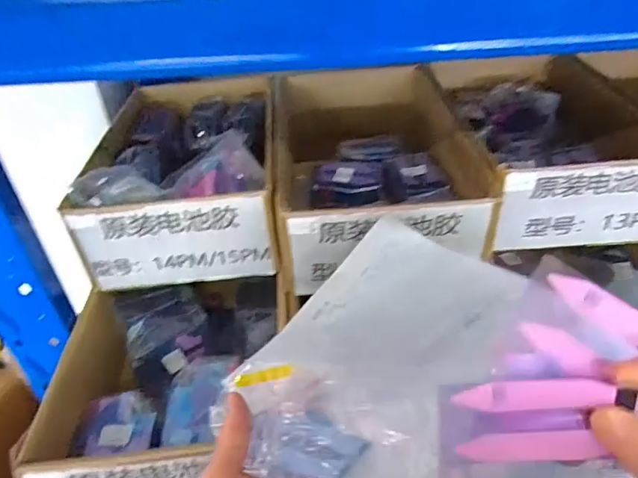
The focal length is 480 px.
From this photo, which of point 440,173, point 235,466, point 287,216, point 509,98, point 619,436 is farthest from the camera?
point 509,98

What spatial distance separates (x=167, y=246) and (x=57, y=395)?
0.175 meters

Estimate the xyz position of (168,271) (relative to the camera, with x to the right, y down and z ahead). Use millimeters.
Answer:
(-167, 36, 534)

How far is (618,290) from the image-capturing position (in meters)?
0.558

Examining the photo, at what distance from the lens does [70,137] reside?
73.0cm

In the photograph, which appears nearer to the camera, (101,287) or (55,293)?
(55,293)

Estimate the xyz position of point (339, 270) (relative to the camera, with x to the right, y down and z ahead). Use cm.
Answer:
(1.9, 2.9, 44.3)

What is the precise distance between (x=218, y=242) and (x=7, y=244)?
19.3 centimetres

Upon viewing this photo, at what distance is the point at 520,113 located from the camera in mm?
706

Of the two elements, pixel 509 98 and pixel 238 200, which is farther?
pixel 509 98

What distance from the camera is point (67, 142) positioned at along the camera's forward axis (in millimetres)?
727

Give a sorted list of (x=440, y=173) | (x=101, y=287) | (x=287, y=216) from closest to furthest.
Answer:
(x=287, y=216), (x=101, y=287), (x=440, y=173)

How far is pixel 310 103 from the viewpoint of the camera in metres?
0.751

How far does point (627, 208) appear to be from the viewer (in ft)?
1.752

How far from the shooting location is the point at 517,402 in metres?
0.228

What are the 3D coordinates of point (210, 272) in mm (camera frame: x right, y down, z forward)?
(-122, 37, 539)

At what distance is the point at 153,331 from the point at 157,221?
13.8 centimetres

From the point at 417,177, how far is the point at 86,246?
390 millimetres

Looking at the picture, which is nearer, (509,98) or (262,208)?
(262,208)

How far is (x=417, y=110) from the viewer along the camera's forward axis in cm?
76.2

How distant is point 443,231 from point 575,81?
43.8cm

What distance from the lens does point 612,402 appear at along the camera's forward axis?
22.2 cm

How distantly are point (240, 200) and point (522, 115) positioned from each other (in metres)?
0.459
